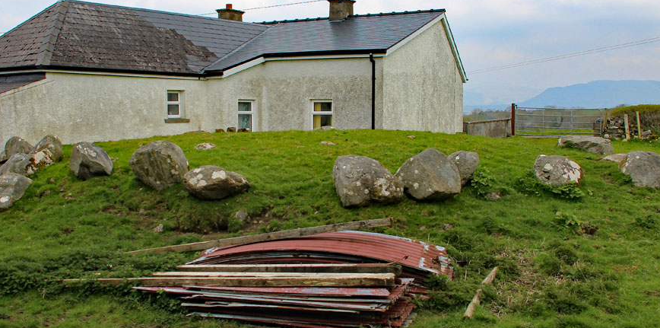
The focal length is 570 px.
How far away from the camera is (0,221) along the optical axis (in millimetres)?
13196

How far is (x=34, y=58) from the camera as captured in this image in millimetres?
19920

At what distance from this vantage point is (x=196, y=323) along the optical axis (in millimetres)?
7521

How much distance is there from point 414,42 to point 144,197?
14.6 meters

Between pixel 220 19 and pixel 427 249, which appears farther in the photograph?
pixel 220 19

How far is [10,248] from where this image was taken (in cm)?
1131

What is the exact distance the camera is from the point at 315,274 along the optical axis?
316 inches

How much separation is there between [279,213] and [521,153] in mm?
7859

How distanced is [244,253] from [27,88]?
1368cm

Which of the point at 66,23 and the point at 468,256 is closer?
the point at 468,256

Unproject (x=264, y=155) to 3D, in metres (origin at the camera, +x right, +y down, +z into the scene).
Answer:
(-1.83, -0.24, 15.86)

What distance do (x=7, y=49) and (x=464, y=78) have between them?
21646mm

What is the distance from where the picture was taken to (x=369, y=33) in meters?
24.2

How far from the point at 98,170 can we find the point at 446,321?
1039 centimetres

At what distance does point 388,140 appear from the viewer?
57.1ft

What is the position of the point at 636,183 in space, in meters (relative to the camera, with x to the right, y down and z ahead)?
(7.14, 0.46, 13.46)

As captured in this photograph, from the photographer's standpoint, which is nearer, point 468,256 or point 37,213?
point 468,256

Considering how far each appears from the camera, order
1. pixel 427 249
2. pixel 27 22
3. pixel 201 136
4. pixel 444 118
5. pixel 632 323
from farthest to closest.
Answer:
1. pixel 444 118
2. pixel 27 22
3. pixel 201 136
4. pixel 427 249
5. pixel 632 323

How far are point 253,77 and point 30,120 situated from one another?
8529 millimetres

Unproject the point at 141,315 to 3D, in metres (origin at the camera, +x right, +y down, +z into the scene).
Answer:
(-2.55, 2.04, 7.72)

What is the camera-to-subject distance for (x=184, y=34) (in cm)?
2566

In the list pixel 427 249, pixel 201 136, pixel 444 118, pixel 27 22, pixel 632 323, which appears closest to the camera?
pixel 632 323

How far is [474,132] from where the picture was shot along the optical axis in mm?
31055
